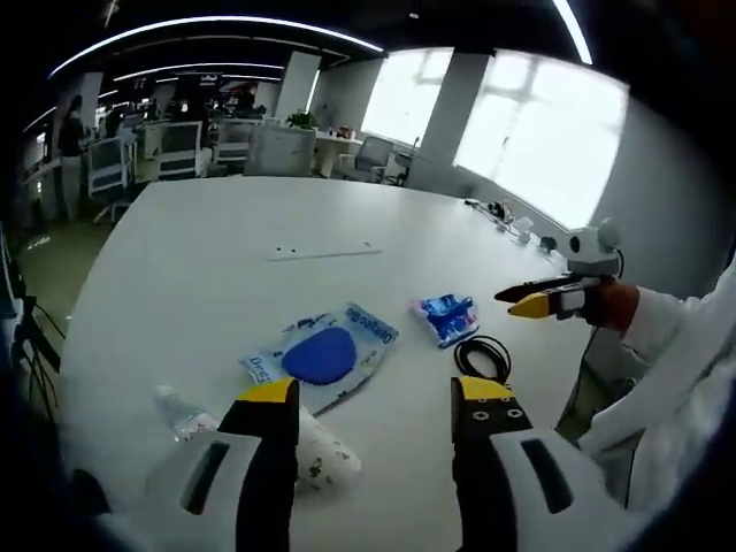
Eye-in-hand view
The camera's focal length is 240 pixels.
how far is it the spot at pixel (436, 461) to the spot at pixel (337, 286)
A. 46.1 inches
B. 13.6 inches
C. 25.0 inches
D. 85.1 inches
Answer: B
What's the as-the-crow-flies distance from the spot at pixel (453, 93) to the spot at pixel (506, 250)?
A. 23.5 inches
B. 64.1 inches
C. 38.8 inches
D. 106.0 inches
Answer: D
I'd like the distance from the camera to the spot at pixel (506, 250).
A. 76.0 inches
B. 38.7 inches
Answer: B
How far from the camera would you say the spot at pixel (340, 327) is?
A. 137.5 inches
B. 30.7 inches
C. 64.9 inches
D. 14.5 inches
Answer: D
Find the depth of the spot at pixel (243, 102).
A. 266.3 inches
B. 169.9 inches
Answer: B
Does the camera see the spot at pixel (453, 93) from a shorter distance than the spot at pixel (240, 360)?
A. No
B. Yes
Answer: A
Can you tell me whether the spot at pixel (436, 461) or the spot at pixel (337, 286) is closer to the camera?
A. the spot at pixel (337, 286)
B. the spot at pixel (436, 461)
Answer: B
